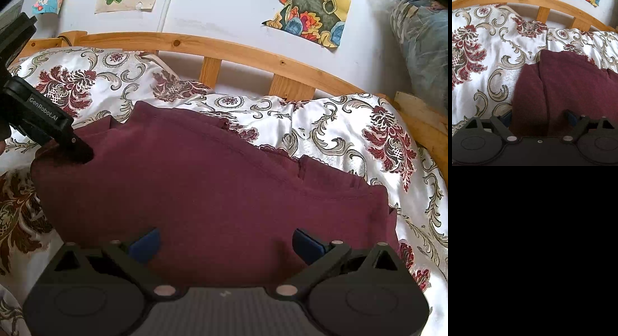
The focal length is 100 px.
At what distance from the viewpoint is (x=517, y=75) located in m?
0.198

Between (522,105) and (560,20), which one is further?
(560,20)

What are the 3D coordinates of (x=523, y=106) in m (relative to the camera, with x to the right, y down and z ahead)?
(-0.018, 0.036, 0.147)

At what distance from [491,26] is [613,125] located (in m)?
0.354

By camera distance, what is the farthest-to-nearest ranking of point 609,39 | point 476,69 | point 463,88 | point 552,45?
point 609,39
point 552,45
point 476,69
point 463,88

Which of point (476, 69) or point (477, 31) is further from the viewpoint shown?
point (477, 31)

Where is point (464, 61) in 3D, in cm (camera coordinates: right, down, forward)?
(-15.3, -4.8, 16.1)

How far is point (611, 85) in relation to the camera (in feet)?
0.785

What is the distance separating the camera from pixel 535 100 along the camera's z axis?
0.508 ft

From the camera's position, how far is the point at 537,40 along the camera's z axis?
299mm

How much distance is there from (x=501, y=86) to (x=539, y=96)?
73mm

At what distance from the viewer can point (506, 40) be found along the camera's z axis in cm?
26.1

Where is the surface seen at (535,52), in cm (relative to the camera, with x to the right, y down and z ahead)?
(-0.1, -8.7, 26.3)

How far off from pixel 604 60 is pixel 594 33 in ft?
0.599

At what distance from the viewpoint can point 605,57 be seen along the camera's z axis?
1.046 ft

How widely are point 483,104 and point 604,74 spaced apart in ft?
1.115

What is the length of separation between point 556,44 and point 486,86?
0.240 metres

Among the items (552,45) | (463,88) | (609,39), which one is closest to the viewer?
(463,88)

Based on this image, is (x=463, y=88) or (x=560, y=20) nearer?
(x=463, y=88)

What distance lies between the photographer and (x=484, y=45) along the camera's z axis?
209mm

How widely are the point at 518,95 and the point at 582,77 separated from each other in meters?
0.160

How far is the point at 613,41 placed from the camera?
33.5 centimetres

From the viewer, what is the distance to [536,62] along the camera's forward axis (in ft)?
0.823
